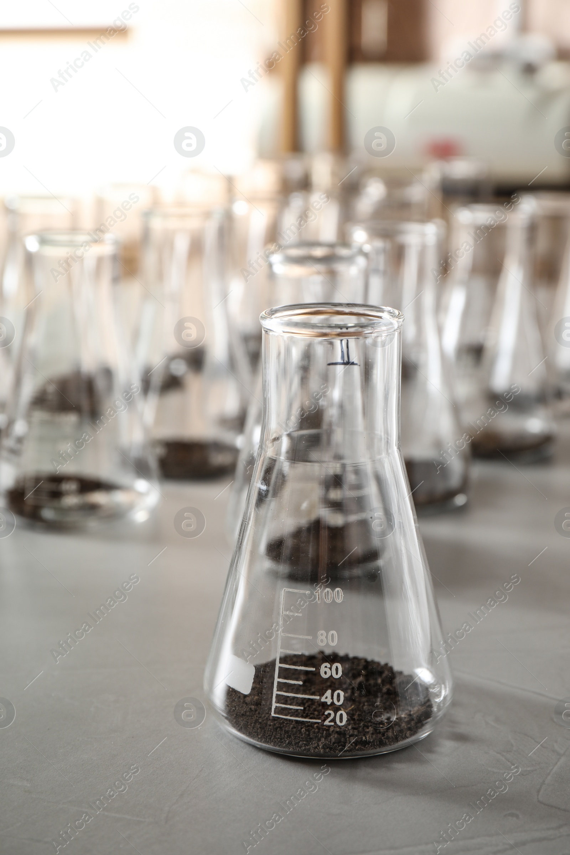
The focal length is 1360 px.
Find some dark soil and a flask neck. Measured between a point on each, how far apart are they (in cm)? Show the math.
Dark soil: pixel (361, 704), depth ≈ 36.1 cm
Flask neck: pixel (331, 397), depth ≈ 37.5 cm
Gap across the image ≈ 8.2 cm
Depth gap = 37.5 - 36.1 = 1.4 cm
Total distance = √(gap across the image² + depth gap²) = √(8.2² + 1.4²) = 8.3 cm
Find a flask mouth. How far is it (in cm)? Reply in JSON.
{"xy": [331, 320], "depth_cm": 37.0}
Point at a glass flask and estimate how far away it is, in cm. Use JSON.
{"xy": [327, 553], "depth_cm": 36.1}
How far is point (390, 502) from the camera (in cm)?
37.1
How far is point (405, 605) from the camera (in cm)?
36.9
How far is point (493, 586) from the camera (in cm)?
46.3
